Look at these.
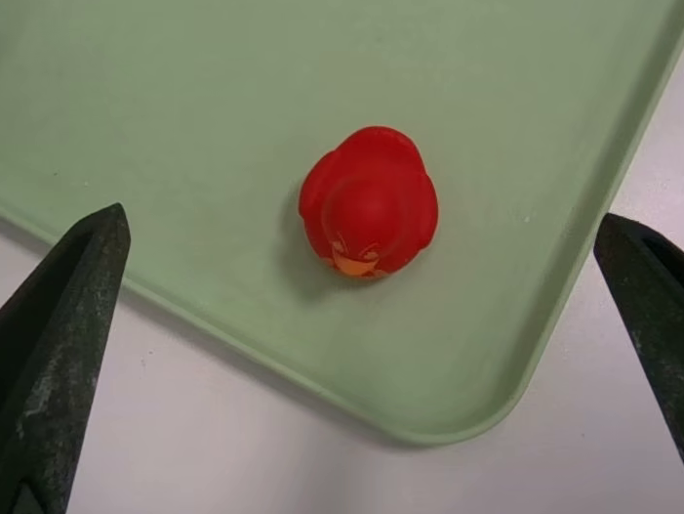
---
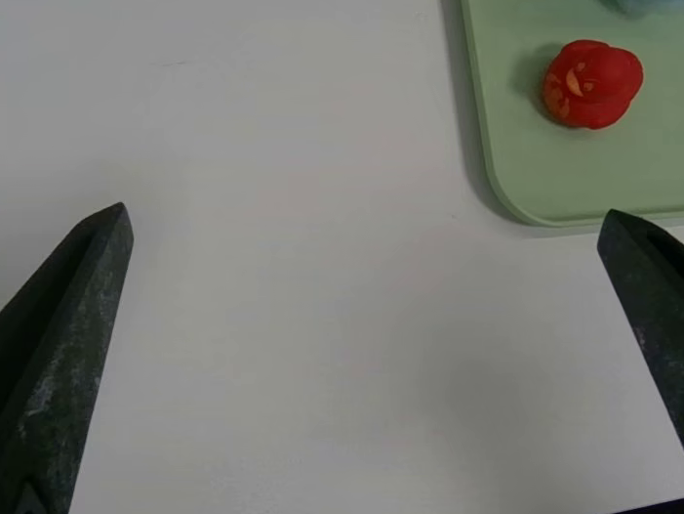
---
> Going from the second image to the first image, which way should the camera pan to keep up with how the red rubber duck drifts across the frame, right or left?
Left.
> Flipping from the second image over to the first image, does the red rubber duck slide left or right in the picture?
Left.
